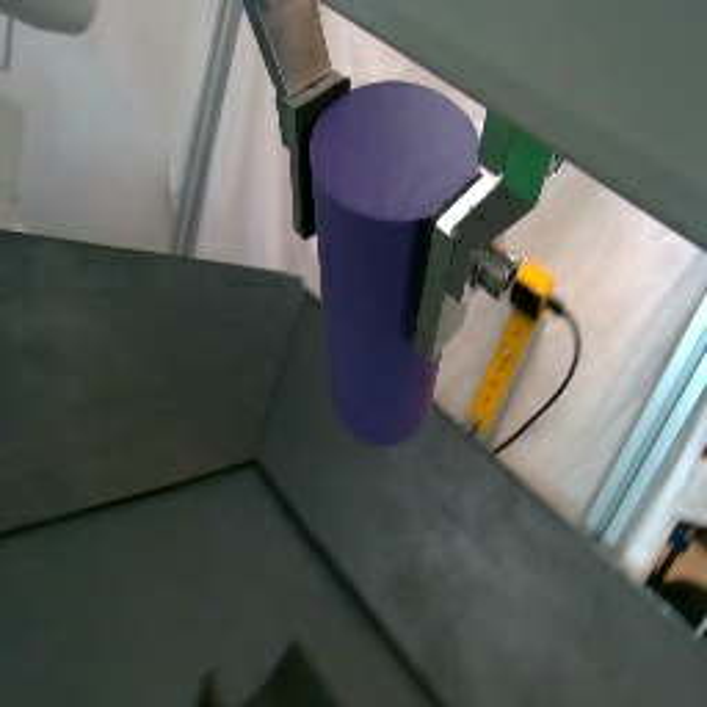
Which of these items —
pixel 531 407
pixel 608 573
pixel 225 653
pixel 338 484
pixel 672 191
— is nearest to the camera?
pixel 672 191

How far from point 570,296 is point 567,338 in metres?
0.041

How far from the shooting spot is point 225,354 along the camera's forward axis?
1.864 feet

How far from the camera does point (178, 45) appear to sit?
3.000 feet

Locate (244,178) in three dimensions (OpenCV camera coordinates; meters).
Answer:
(-0.218, -0.291, 0.935)

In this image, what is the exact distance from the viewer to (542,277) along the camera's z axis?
20.24 inches

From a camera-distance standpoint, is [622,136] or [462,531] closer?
[622,136]

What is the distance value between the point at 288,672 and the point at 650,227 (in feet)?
1.777

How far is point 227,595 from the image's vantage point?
426 mm

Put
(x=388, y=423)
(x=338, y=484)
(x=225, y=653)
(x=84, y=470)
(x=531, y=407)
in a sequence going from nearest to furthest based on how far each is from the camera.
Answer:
(x=388, y=423), (x=225, y=653), (x=84, y=470), (x=338, y=484), (x=531, y=407)

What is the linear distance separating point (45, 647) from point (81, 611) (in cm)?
3.2

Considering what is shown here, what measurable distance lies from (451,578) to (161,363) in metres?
0.376

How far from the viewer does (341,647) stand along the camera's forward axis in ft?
1.432

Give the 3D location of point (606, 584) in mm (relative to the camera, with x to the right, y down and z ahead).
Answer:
(274, 179, 449)

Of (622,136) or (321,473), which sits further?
(321,473)

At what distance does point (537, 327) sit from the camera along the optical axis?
58.3 cm

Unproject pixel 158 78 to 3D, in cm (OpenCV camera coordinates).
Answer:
(-39.7, -44.5, 91.3)

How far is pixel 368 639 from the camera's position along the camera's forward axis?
459 millimetres

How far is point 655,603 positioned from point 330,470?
1.198 ft

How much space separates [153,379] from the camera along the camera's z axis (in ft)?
1.603

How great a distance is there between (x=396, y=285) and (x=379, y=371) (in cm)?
3.0

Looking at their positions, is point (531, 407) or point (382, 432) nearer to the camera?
point (382, 432)

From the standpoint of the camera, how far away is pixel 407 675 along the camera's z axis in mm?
444
